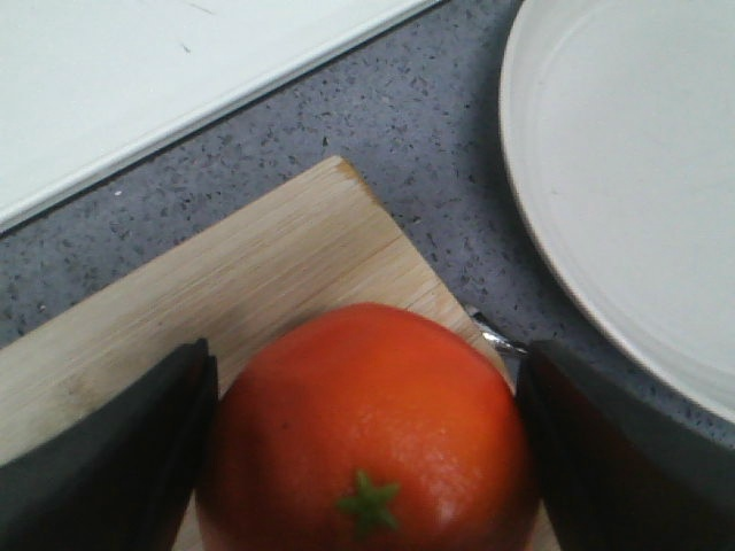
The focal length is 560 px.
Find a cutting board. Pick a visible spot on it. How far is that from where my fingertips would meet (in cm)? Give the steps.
Where the fingertips would meet: pixel (365, 413), depth ≈ 11.6 cm
Cutting board: pixel (315, 247), depth ≈ 15.5 cm
Forward = object depth - fingertip depth = 15.5 - 11.6 = 3.9 cm
Right of the fingertips ≈ -1.4 cm
Down from the fingertips ≈ -3.4 cm
Distance = √(forward² + right² + down²) = √(3.9² + (-1.4)² + (-3.4)²) = 5.4 cm
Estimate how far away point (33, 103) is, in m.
0.167
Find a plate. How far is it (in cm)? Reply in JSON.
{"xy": [618, 98], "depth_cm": 19.9}
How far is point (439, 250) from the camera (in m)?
0.173
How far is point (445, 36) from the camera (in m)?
0.199
